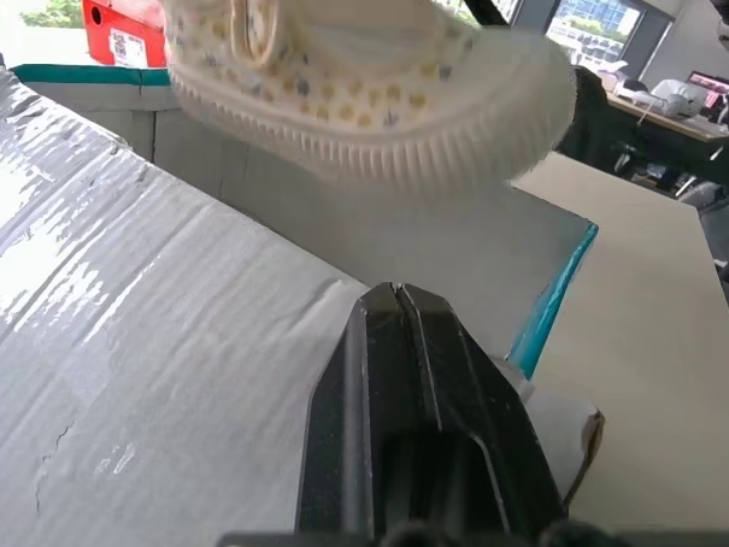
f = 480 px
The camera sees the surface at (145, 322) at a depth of 10.4 centimetres.
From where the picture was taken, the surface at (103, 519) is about 8.8 centimetres away.
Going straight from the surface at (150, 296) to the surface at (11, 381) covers 3.4 centimetres.
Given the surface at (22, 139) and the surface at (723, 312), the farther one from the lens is the surface at (723, 312).
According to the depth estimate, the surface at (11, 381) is 10.1 centimetres from the camera.
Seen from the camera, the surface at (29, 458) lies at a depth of 9.3 centimetres.
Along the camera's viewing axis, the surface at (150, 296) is 10.7 centimetres out.
